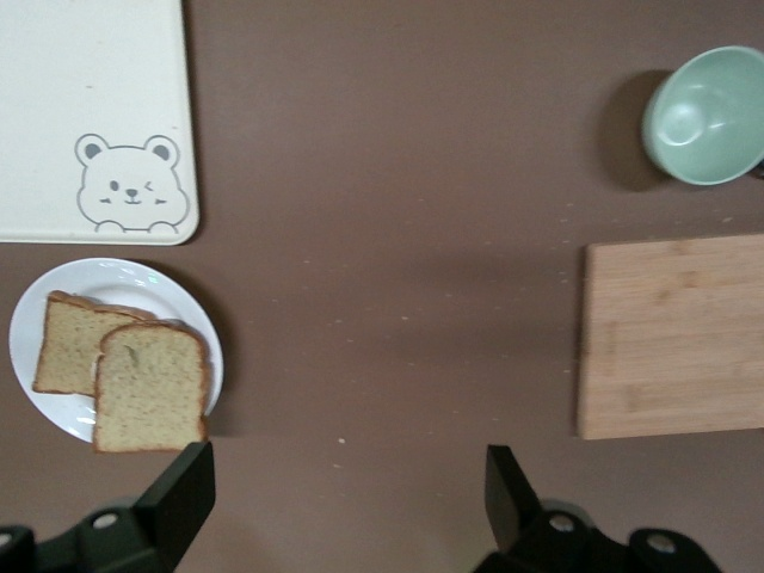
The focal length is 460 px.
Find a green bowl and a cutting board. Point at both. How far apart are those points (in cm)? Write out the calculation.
Green bowl: at (707, 112), depth ~ 45.3 cm
Cutting board: at (672, 337), depth ~ 51.8 cm
Gap in the image plane ~ 22.9 cm
Depth gap = 51.8 - 45.3 = 6.5 cm
Total distance = sqrt(gap in the image plane**2 + depth gap**2) = sqrt(22.9**2 + 6.5**2) = 23.8 cm
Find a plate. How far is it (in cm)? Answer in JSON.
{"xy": [66, 410], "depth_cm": 51.8}
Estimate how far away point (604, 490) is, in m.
0.59
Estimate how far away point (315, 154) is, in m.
0.48
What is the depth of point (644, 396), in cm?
53.8
